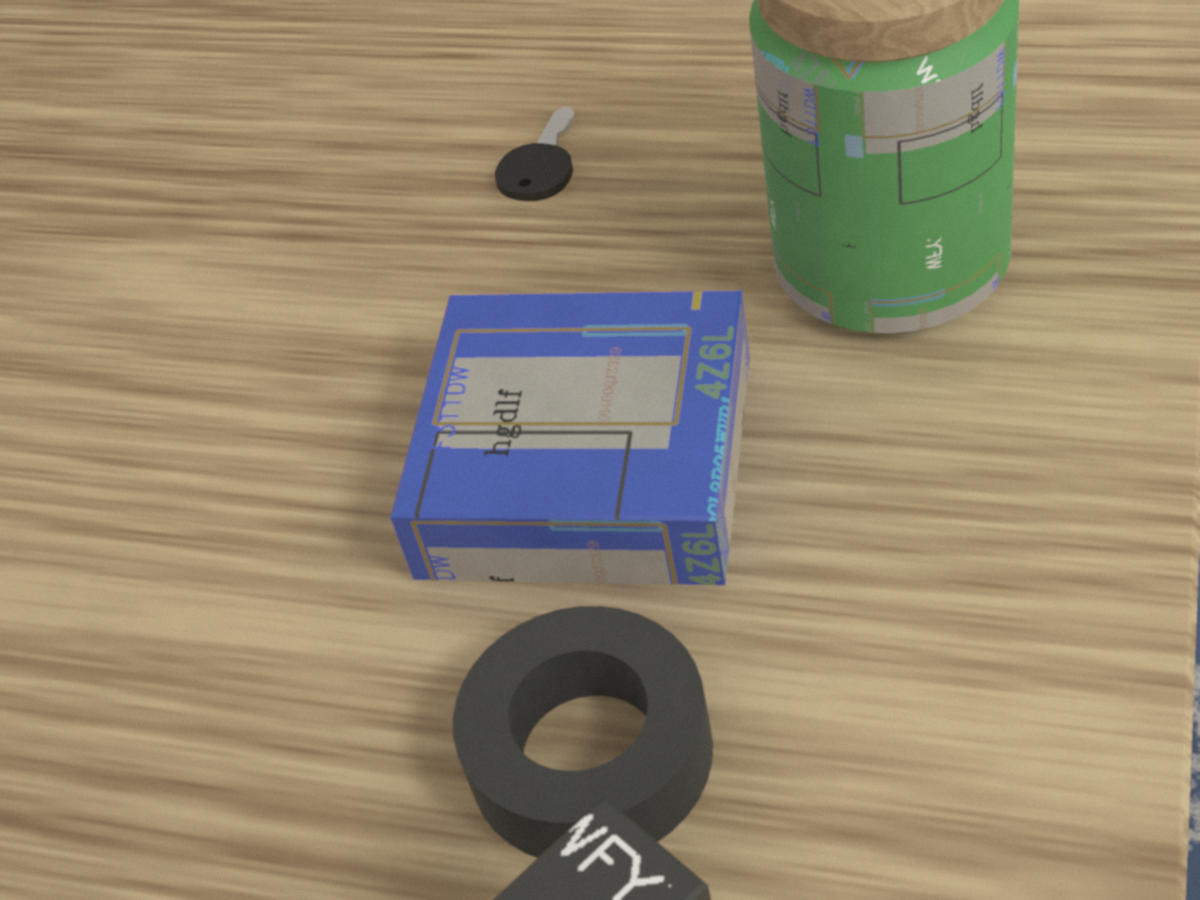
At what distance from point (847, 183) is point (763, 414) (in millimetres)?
68

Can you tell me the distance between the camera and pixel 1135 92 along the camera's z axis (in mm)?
541

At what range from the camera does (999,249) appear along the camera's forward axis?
477 millimetres

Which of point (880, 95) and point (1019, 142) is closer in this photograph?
point (880, 95)

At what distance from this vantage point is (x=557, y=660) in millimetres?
412

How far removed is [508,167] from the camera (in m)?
0.56

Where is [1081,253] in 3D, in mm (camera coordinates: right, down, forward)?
(135, -55, 499)

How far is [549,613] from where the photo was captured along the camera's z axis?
419 millimetres

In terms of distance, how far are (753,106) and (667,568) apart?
0.19 m

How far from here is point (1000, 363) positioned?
476mm

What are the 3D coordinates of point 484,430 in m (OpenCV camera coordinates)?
(-0.029, -0.005, 0.450)

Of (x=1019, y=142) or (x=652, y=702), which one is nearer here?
(x=652, y=702)

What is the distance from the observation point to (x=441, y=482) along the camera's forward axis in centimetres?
44.0

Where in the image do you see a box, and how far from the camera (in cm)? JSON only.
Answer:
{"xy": [578, 440], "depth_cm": 44.3}

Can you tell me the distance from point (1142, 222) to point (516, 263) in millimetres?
181

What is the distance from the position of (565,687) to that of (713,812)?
0.05 m

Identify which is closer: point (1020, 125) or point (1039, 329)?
point (1039, 329)

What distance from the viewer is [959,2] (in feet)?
1.34

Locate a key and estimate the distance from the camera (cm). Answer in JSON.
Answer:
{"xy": [538, 164], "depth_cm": 55.5}
